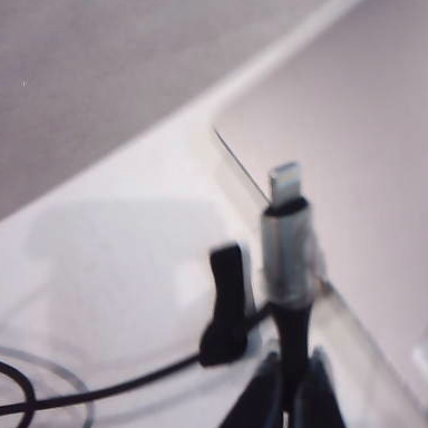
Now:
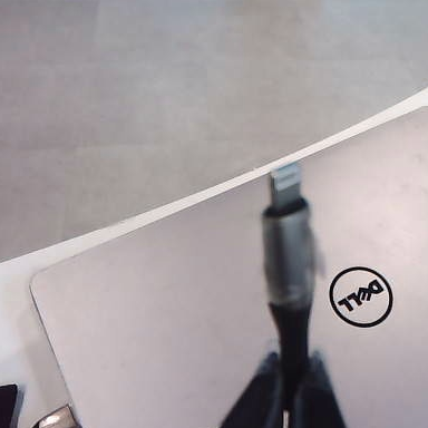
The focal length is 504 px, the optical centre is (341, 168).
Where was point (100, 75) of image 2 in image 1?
out of view
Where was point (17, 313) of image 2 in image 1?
[213, 166]
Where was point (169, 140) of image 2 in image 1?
[301, 2]
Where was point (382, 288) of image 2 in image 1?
out of view
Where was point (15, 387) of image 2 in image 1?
[238, 247]
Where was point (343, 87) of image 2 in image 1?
out of view
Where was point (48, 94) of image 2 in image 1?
out of view
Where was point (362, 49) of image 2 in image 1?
out of view
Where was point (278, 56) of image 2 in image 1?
out of view
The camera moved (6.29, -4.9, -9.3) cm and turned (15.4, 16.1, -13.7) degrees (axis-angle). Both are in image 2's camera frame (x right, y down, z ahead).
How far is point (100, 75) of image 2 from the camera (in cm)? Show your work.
Match in image 1: out of view, so can't triangulate
Depth by eye ~ 137.8 cm
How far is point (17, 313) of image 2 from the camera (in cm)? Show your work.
Match in image 1: (213, 166)
Lens distortion: small
Corrected for the turn = (213, 166) rotated by (-15.4, -16.1, 13.7) degrees = (27, 258)
Shift in y = 258 - 313 = -55 px
Pixels from centre = 258 - 168 = 90 px
Depth = (focal length * move down - pixels from centre * move ahead) / shift = (504 * (-4.9) - 90 * (-9.3)) / (-55) = (-2469.6 - (-837)) / (-55) = -1632.6 / (-55) = 29.7 cm
